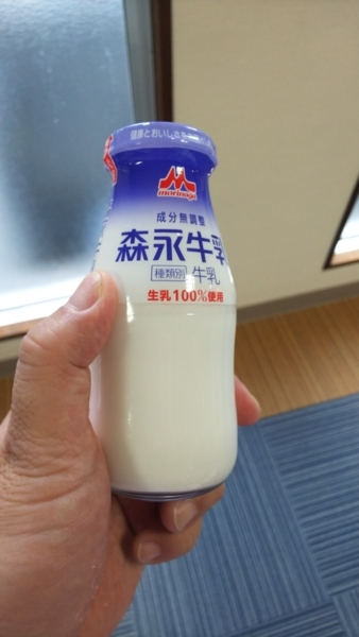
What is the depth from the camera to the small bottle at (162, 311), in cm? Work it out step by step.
Edges: (164, 122), (162, 499)
True size across the line of sight ≈ 15.7 cm
Size in pixels = √((164 - 162)² + (499 - 122)²) = 377 px
Focal length ≈ 370 px
Depth = focal length × true size / size in pixels = 370 × 15.7 / 377 = 15.4 cm
